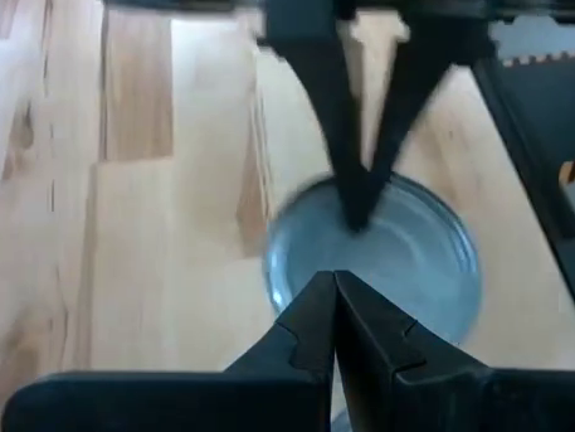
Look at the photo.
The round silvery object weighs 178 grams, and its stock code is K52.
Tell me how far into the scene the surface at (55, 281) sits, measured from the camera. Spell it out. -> Nineteen centimetres.
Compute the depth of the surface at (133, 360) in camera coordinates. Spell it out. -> Seventeen centimetres.
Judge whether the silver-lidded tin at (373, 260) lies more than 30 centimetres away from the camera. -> No.
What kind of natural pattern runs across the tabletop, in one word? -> Grain
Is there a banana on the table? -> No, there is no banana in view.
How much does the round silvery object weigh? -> 178 grams
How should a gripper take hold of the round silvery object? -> Grip it gently by its outer edge and keep it level while lifting.
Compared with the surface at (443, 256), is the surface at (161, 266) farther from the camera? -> Yes.
